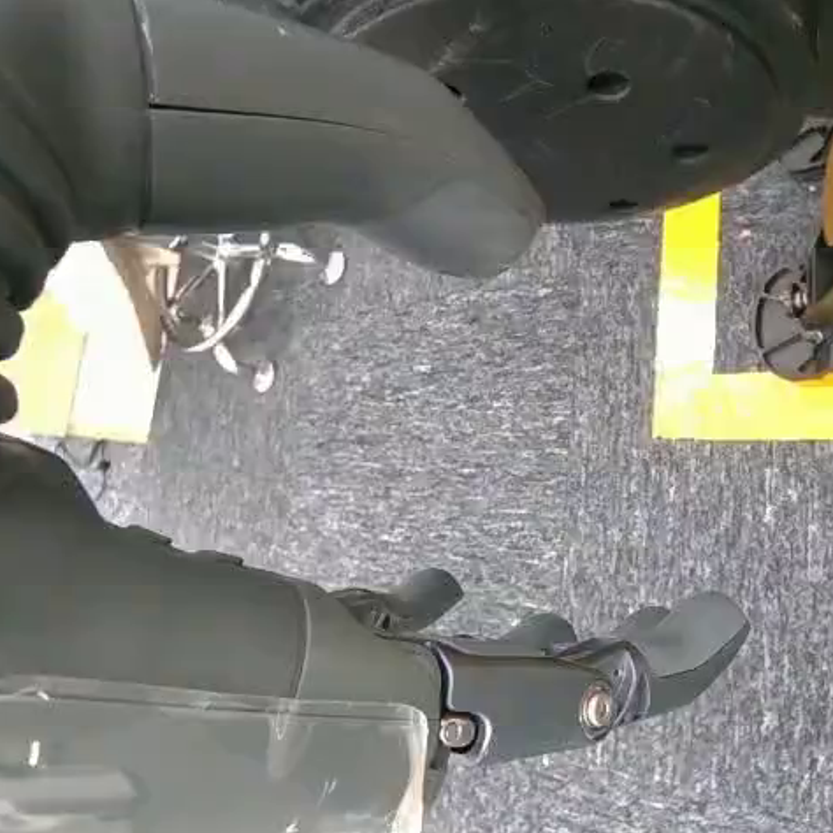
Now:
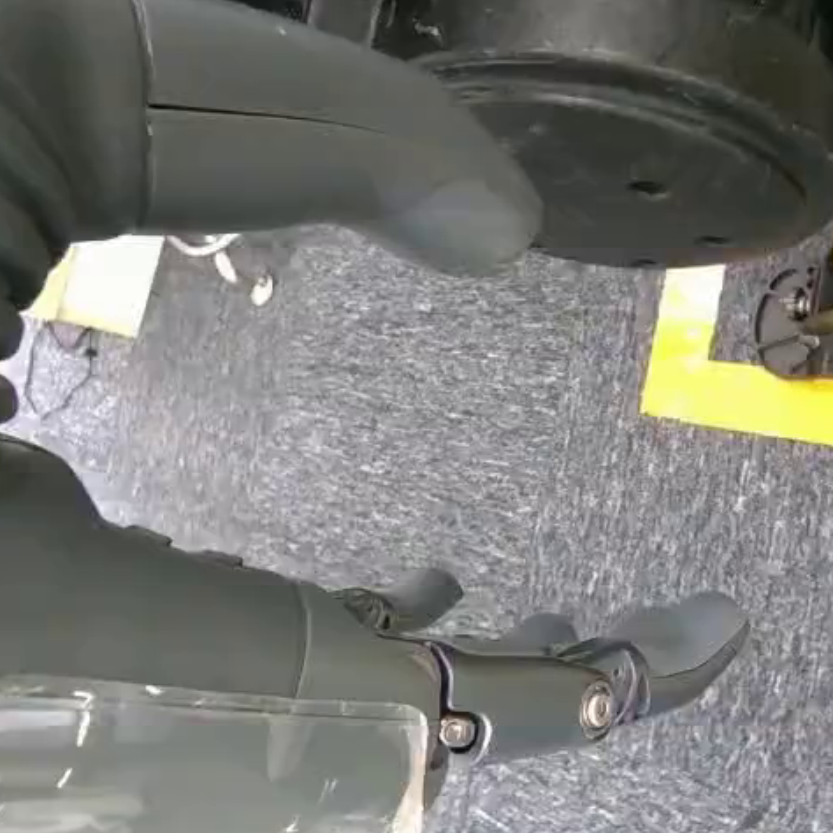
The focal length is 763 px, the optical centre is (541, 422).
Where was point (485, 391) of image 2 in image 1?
[495, 440]
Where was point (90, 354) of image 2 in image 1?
[103, 466]
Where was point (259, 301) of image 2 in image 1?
[262, 388]
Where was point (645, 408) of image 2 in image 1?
[657, 433]
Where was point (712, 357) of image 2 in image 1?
[717, 371]
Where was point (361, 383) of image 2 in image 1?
[370, 453]
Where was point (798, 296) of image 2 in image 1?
[793, 291]
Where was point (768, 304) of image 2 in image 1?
[765, 307]
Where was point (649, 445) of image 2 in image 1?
[667, 469]
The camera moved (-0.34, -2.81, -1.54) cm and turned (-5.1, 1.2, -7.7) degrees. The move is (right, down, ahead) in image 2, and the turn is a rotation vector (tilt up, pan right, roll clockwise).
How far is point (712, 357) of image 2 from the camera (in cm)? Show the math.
In image 1: (717, 371)
Lens distortion: small
Without the rotation = (717, 371) rotated by (5.1, -1.2, 7.7) degrees = (712, 326)
Parallax in y = 326 - 357 = -31 px
Pixels from centre = 326 - 422 = -96 px
Depth = (focal length · move down - pixels from centre · move ahead) / parallax = (763 · (-2.81) - (-96) · (-1.54)) / (-31) = (-2144.03 - 147.84) / (-31) = -2291.87 / (-31) = 73.9 cm
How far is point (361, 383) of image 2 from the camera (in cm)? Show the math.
In image 1: (370, 453)
Lens distortion: small
Without the rotation = (370, 453) rotated by (5.1, -1.2, 7.7) degrees = (355, 361)
Parallax in y = 361 - 383 = -22 px
Pixels from centre = 361 - 422 = -61 px
Depth = (focal length · move down - pixels from centre · move ahead) / parallax = (763 · (-2.81) - (-61) · (-1.54)) / (-22) = (-2144.03 - 93.94) / (-22) = -2237.97 / (-22) = 101.7 cm
